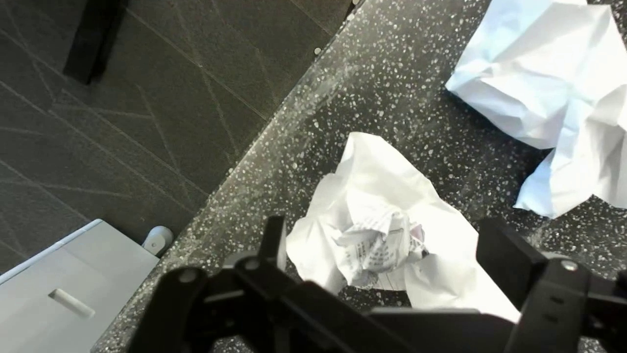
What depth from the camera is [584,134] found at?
195 mm

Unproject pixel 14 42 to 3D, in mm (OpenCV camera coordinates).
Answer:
(-858, -387, 1029)

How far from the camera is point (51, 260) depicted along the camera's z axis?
0.866m

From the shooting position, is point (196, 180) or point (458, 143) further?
point (196, 180)

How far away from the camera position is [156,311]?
0.303ft

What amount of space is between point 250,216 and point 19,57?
1188 mm

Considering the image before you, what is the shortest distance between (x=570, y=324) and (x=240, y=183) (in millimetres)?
199

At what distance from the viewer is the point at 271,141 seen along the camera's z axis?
24.0cm

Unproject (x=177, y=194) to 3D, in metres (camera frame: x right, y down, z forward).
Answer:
(-0.435, 0.052, 1.131)

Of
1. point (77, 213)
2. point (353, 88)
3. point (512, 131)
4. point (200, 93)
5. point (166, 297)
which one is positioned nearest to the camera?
point (166, 297)

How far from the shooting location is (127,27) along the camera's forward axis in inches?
40.08

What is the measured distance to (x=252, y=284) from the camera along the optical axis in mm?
105

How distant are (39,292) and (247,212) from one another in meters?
0.792

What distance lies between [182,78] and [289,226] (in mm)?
936

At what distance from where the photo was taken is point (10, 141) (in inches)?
43.26

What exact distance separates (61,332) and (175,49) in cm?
75.4

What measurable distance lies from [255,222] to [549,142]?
187 millimetres

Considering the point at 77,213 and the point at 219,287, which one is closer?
the point at 219,287

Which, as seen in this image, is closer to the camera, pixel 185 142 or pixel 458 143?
pixel 458 143

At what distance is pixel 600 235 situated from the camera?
0.255 m

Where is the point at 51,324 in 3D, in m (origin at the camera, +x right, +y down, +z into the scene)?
(-0.541, 0.299, 0.737)

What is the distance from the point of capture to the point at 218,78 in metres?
1.049

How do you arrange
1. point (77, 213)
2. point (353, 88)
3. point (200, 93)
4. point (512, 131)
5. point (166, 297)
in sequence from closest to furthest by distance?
point (166, 297) → point (512, 131) → point (353, 88) → point (200, 93) → point (77, 213)
